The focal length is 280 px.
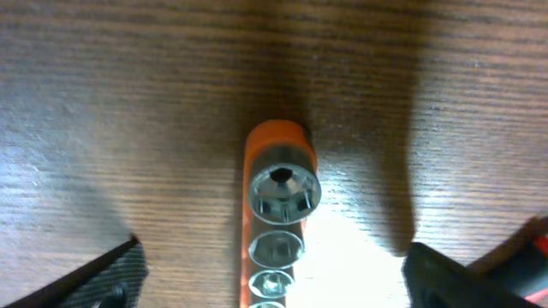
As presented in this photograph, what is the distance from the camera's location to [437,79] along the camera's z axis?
0.069 m

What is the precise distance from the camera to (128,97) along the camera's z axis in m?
0.069

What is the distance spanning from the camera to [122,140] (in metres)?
0.075

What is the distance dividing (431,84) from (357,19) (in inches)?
1.01

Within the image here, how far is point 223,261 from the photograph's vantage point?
0.327ft

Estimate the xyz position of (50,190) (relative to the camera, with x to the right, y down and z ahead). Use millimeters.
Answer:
(-66, 11, 83)

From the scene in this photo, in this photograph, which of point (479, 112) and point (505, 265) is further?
point (505, 265)

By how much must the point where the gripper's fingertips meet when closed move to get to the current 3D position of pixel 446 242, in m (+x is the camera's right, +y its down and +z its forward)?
(0.062, -0.003, 0.002)

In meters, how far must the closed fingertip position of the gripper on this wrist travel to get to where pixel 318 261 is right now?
0.019

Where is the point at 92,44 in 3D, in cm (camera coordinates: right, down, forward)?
(-4.1, -2.5, 6.3)

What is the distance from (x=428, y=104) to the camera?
0.236 ft

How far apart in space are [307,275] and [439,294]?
0.044 m

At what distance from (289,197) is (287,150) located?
0.036 ft

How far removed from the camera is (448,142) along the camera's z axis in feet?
0.254

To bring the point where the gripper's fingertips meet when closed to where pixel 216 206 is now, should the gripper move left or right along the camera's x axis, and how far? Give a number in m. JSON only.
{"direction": "left", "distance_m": 0.017}

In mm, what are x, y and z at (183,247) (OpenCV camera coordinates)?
(-30, 33, 96)

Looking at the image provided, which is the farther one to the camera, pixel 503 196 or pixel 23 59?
pixel 503 196

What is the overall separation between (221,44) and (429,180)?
0.071 meters

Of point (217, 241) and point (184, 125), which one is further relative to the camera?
point (217, 241)

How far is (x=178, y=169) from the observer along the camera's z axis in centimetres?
8.0

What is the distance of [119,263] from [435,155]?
9.6 cm

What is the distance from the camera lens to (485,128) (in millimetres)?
76

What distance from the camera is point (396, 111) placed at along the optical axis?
0.073 metres

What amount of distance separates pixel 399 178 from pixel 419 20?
4.3 cm

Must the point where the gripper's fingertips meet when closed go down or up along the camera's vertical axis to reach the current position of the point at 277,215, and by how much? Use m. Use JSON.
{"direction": "up", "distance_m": 0.021}
